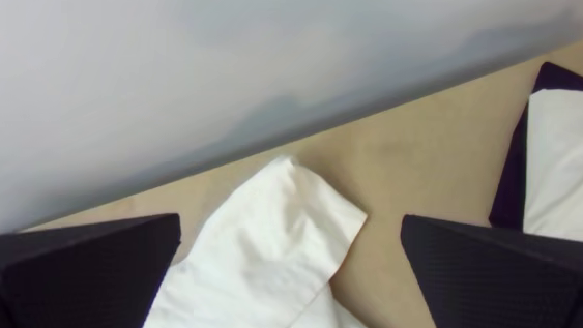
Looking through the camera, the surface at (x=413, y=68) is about 371 millimetres away.
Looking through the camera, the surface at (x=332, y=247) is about 284 millimetres away.
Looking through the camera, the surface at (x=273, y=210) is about 278 millimetres away.
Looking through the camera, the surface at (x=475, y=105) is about 299 millimetres away.
